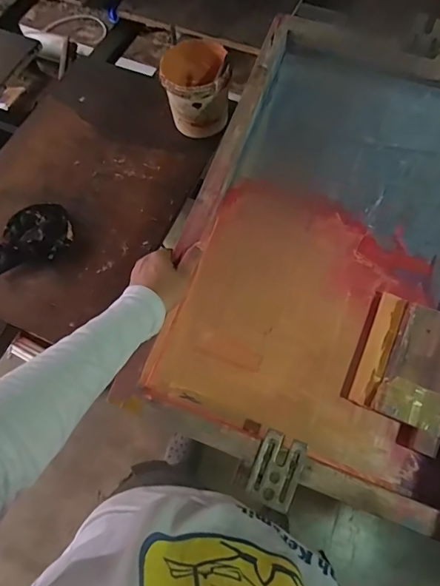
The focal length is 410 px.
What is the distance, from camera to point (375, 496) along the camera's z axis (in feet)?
1.518

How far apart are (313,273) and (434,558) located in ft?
3.874

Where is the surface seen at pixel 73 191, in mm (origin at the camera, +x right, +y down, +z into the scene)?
(-280, -195, 789)

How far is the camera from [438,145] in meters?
0.624

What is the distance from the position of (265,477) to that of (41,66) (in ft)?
8.632

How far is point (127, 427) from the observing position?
1.455m

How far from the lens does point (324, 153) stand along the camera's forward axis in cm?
62.8

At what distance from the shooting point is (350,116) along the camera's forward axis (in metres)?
0.640

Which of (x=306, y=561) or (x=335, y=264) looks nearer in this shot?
(x=306, y=561)

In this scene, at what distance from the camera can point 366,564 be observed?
1292 mm

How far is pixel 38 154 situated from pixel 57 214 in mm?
173

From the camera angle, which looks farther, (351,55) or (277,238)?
(351,55)

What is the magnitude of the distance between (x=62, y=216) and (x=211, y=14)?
65.1 centimetres

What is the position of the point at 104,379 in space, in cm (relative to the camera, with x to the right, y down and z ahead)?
(-12.6, 9.4, 44.9)

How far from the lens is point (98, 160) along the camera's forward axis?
82.5cm

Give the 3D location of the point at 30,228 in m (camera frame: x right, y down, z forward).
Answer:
(-0.333, -0.113, 0.725)

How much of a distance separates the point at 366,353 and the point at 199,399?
227 millimetres

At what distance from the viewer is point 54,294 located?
0.707 meters

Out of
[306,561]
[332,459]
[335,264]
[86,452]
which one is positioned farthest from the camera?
[86,452]

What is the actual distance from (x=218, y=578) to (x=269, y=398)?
0.230 metres

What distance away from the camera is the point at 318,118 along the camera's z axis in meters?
0.645

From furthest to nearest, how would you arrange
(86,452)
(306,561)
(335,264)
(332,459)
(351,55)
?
(86,452) → (351,55) → (335,264) → (332,459) → (306,561)

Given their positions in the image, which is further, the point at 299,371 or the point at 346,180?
the point at 346,180
